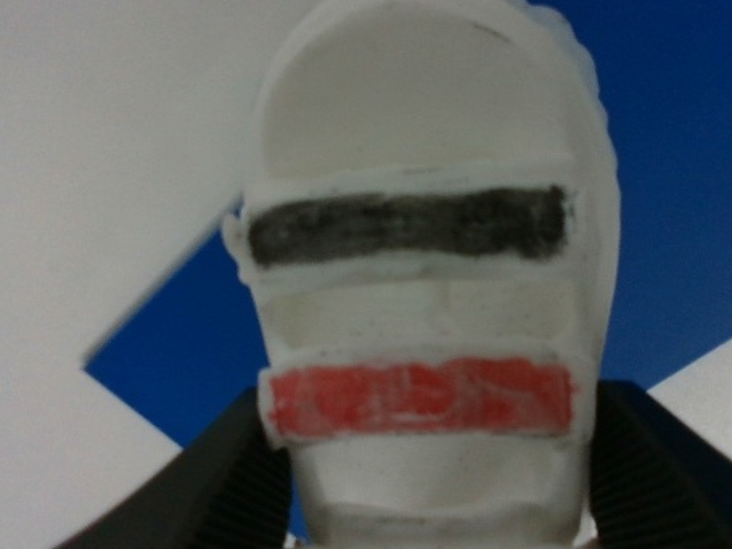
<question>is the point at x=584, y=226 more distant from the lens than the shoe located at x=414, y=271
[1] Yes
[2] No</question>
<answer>1</answer>
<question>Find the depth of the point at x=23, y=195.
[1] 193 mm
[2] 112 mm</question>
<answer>1</answer>
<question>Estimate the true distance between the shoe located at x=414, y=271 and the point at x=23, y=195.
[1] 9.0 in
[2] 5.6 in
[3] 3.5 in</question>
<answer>2</answer>
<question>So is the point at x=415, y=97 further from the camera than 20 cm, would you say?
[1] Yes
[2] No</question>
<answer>2</answer>
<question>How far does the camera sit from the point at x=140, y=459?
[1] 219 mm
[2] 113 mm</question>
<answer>1</answer>
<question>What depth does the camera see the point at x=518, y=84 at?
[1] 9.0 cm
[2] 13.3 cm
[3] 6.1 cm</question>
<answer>1</answer>
